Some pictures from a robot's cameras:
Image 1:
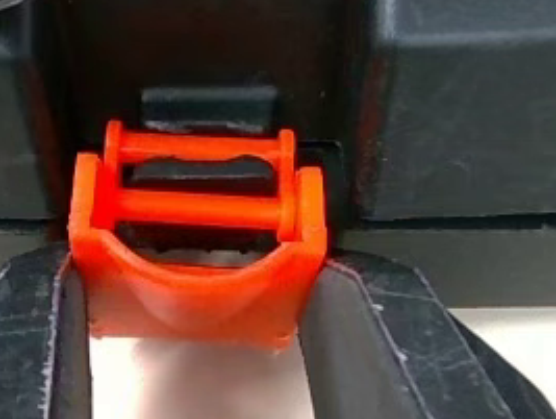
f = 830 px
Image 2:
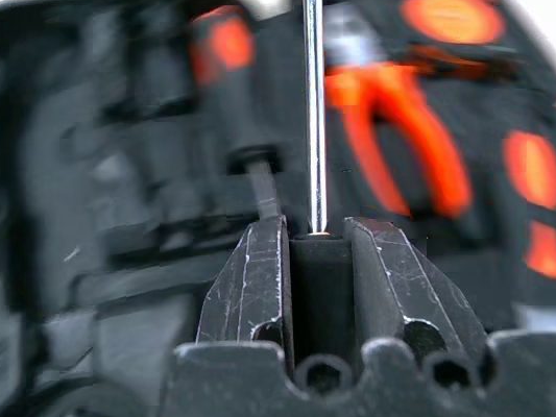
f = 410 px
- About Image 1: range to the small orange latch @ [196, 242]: 10.1 centimeters
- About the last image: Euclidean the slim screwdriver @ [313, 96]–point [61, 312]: 12.0 centimeters
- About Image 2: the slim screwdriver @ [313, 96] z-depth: 10.3 centimeters
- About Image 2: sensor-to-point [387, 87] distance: 19.3 centimeters
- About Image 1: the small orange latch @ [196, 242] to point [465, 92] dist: 3.6 centimeters
